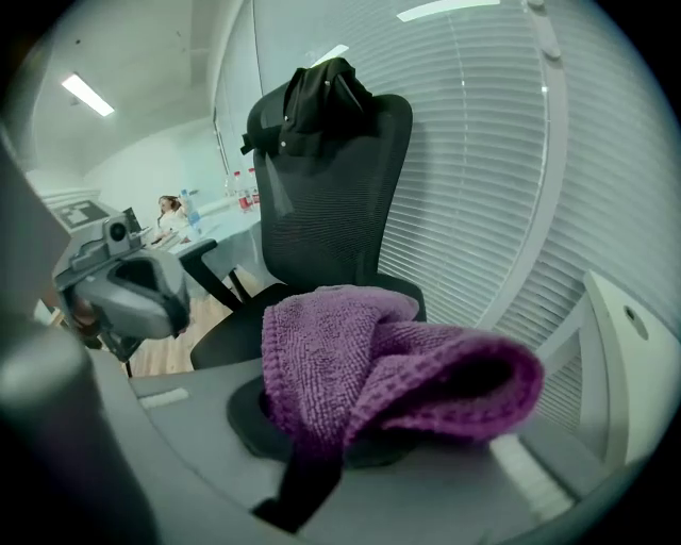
Check the photo: how much farther is the spot at 234,349 than the spot at 330,168 (cm)? A rough figure will do.
6 cm

What's the distance to the spot at 211,161 from the camera position (cm)? A rough figure will do.
253 cm

Say whether the spot at 467,249 is located less than 50 cm from the camera that shot this.
yes

Distance from the spot at 334,185 to the spot at 234,349 (cm)? A rough figure will do.
56 cm

What's the depth of the spot at 205,171 in this frame (cm)? A rough figure will do.
256 cm

The spot at 213,197 or the spot at 334,185, which one's closer?
the spot at 334,185

How far is the spot at 211,161 to the spot at 213,197 (cm)? A rough figure will do.
80 cm

